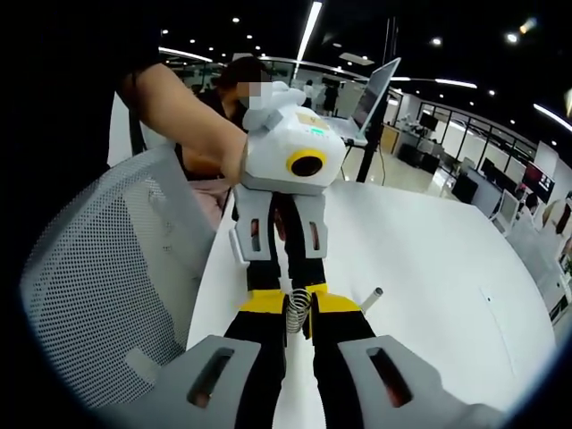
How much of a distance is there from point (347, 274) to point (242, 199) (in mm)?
214

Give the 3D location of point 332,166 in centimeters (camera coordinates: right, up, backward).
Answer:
(2.8, 3.3, -13.3)

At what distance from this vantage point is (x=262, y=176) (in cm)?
13.6

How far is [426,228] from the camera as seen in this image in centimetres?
43.3

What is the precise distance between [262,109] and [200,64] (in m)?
5.935

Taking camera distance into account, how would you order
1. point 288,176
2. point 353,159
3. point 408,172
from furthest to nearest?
point 408,172 → point 353,159 → point 288,176

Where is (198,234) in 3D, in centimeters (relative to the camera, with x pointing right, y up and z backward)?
(-15.3, -3.7, -27.7)

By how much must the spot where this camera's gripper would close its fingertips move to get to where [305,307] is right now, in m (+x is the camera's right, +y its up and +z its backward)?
(0.004, -0.002, 0.009)

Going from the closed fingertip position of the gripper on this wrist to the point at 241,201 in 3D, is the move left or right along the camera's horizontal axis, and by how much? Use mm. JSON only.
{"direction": "left", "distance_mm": 46}

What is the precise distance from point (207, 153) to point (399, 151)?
513.0 cm

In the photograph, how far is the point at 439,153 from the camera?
3.843 m

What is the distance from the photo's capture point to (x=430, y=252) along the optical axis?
0.351 meters

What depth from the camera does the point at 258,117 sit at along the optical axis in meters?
0.124

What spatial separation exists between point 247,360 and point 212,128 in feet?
0.758

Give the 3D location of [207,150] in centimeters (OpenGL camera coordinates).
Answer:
(-10.7, 7.6, -21.1)

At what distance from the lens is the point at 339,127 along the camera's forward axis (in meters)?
0.531

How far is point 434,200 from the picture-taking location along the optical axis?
0.611 meters

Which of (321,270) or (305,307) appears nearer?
(305,307)

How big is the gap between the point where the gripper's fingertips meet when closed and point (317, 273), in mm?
31

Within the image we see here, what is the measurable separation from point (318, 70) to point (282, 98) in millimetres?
5983

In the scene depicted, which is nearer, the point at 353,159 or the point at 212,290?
the point at 212,290

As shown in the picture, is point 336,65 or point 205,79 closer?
point 205,79

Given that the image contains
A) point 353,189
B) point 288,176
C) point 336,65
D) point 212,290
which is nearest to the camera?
point 288,176

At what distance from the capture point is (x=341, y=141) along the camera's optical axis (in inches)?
4.86

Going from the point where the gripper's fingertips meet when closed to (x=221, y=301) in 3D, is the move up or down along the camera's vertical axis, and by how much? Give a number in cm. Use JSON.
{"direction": "down", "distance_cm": 5.4}

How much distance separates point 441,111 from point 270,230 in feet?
21.916

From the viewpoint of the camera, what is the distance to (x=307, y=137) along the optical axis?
114 millimetres
